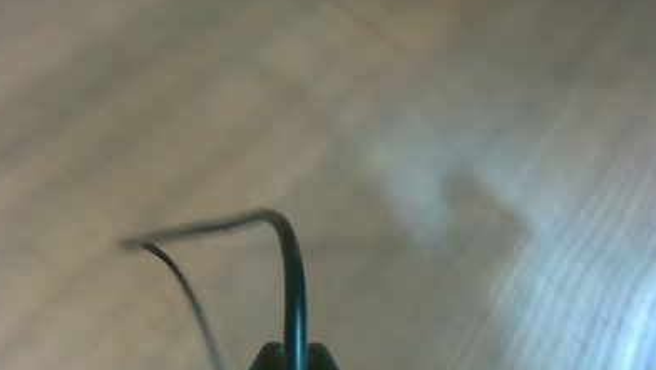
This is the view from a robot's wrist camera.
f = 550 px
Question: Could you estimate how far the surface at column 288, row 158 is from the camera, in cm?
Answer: 38.1

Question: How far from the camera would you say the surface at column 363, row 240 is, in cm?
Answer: 35.6

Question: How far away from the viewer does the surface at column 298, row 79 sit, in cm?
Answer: 42.1

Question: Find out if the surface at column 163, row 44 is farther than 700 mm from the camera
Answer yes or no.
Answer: no

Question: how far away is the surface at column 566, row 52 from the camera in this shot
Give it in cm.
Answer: 48.4

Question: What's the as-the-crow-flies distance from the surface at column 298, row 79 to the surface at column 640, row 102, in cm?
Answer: 28.7

